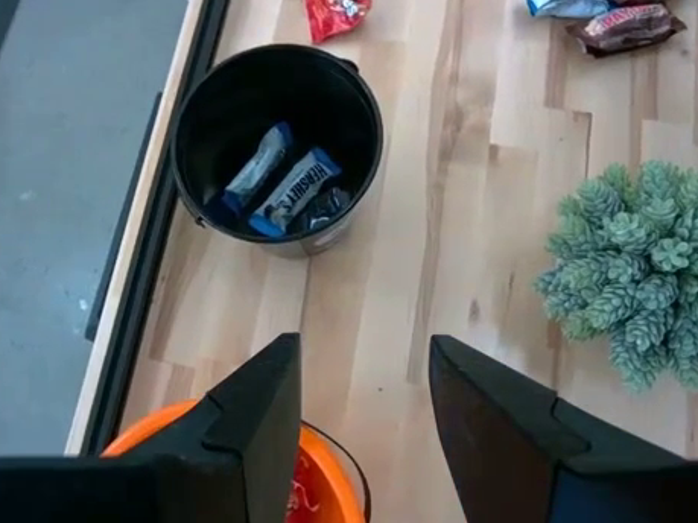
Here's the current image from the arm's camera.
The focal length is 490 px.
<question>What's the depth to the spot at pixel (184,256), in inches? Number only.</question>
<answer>17.2</answer>
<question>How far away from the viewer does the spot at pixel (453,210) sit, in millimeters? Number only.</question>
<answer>442</answer>
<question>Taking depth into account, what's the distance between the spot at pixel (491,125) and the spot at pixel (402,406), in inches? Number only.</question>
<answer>10.4</answer>
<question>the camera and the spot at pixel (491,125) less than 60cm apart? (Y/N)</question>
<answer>Y</answer>
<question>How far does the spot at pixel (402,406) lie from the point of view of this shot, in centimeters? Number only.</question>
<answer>40.3</answer>
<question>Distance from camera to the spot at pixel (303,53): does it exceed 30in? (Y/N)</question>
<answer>N</answer>
